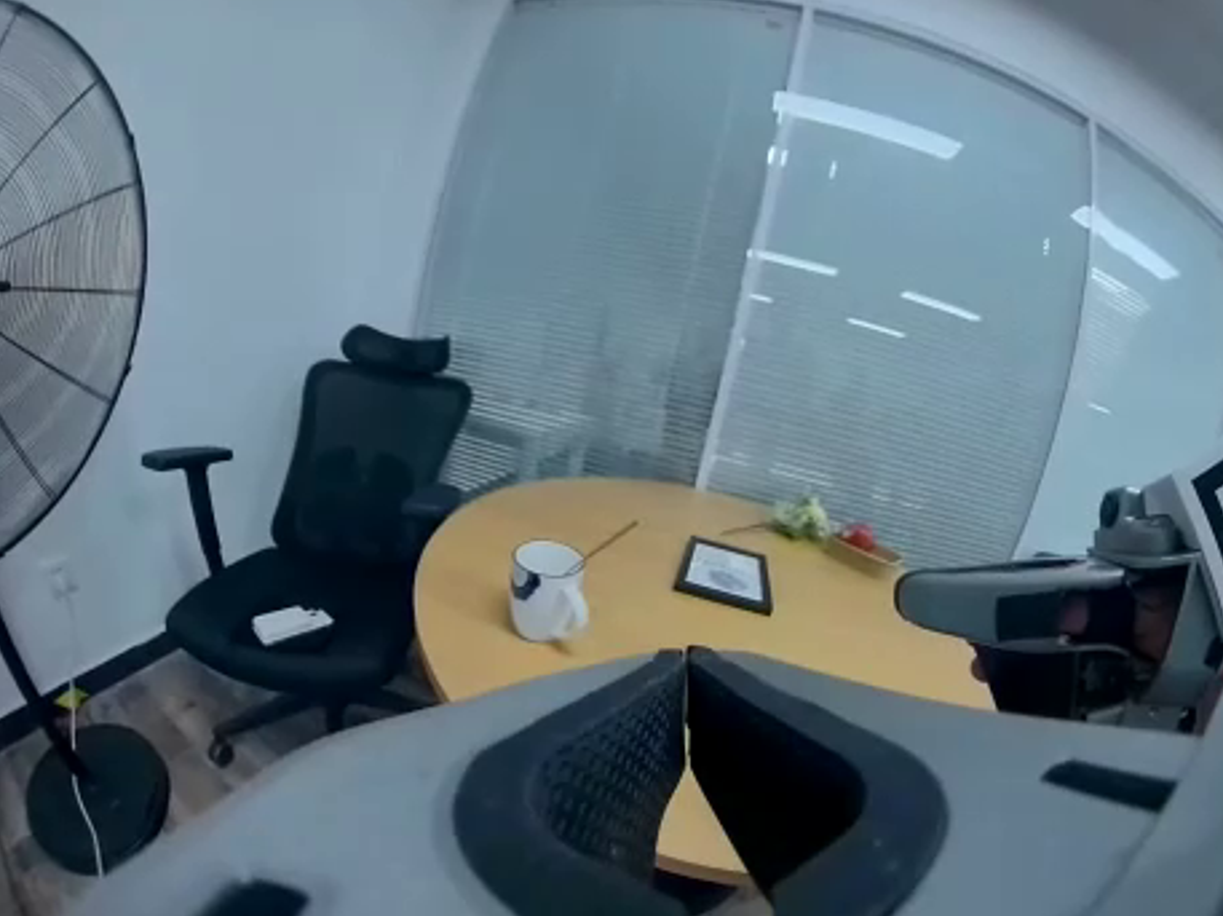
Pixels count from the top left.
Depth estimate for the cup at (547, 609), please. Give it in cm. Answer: 38.7 centimetres
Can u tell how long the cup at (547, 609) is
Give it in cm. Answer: 10.4 centimetres
